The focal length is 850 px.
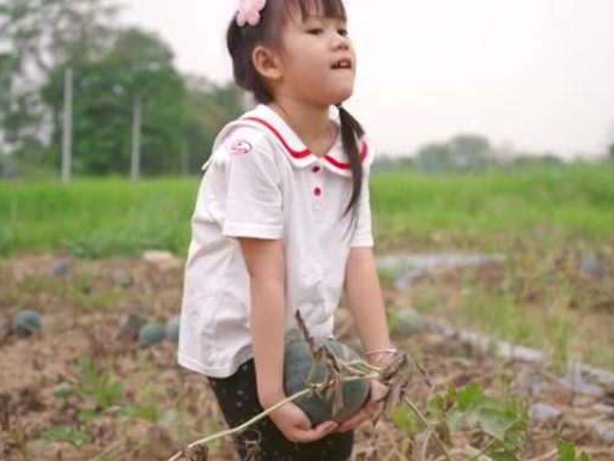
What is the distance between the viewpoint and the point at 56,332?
4044 millimetres

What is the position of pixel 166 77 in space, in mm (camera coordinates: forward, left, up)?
(31226, 5080, 5564)

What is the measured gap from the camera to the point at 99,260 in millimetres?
6401

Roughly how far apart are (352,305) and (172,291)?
122 inches

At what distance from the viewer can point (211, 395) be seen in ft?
10.0

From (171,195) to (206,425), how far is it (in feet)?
27.2

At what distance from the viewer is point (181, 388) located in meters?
3.14

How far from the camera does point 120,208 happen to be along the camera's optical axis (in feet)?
31.9

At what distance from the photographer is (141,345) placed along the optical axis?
3.80 metres

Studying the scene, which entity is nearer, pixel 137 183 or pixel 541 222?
pixel 541 222

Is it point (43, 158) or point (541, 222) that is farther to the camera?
point (43, 158)

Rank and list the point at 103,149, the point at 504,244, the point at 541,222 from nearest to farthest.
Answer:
the point at 504,244
the point at 541,222
the point at 103,149

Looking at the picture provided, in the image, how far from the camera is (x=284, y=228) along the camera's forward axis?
1776 mm

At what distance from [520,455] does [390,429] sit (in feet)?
1.60

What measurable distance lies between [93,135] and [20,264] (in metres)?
22.6

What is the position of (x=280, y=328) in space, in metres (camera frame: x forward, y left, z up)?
(1.68, 0.05, -0.19)

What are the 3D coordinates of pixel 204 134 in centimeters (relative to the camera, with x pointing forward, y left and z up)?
(3697, 443, 412)

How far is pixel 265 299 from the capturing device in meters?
1.67

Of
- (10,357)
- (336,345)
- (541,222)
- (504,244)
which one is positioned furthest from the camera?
(541,222)

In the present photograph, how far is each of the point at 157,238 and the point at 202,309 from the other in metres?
5.02

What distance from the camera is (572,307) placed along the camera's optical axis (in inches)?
181

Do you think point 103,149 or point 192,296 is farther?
point 103,149

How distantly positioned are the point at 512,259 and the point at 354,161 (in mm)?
3548
